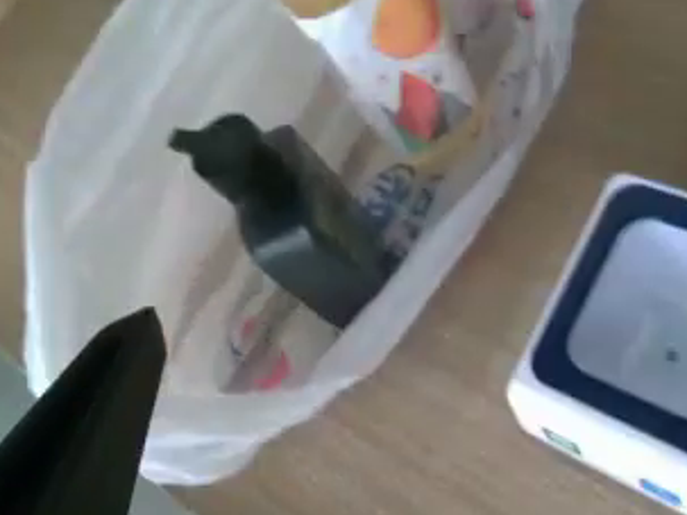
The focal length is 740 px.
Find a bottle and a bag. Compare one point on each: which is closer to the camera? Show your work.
Bottle: at (307, 232), depth ~ 32.7 cm
Bag: at (200, 53), depth ~ 37.2 cm
Comparison: 32.7 < 37.2
Closer: bottle
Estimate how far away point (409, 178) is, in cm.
42.6
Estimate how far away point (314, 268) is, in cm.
34.7
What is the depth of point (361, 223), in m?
0.388
